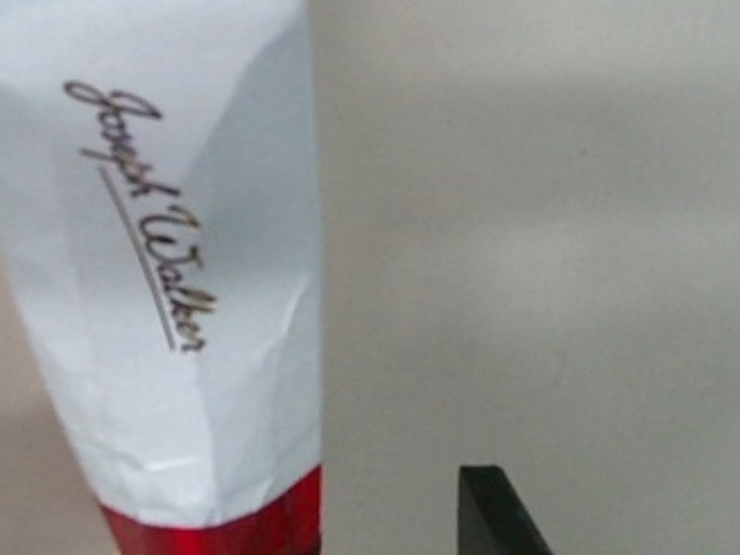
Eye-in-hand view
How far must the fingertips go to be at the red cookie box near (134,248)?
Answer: 0.072 meters
